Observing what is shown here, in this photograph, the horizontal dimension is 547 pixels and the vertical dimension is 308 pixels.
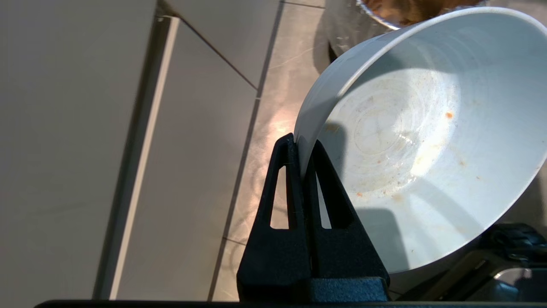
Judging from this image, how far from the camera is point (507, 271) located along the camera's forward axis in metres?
0.404

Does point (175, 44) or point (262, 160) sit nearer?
point (175, 44)

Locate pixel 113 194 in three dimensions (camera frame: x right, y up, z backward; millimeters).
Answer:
(-157, -35, -271)

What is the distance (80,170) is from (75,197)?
2.3cm

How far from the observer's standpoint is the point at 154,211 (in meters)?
0.341

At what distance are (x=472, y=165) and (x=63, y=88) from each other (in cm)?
27.6

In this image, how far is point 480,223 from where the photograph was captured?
0.169 m

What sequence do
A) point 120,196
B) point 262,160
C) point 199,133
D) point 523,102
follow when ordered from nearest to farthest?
point 523,102
point 120,196
point 199,133
point 262,160

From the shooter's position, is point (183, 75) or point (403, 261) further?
point (183, 75)

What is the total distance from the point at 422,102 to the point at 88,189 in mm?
267

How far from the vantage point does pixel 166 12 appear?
0.270m

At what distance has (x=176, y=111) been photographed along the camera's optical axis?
327 mm

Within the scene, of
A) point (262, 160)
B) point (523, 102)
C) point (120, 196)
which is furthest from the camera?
point (262, 160)

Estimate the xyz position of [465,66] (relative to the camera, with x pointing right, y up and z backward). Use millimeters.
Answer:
(101, 48, -145)

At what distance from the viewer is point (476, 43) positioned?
0.127 meters

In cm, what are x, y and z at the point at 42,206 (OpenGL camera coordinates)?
(-17.2, -3.6, -20.6)

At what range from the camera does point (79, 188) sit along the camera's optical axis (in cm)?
23.0

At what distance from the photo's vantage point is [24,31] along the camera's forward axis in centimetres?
16.1

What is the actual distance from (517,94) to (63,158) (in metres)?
0.296

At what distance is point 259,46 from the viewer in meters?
0.560

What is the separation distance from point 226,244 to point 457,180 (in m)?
0.638

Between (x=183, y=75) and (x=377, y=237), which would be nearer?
(x=377, y=237)
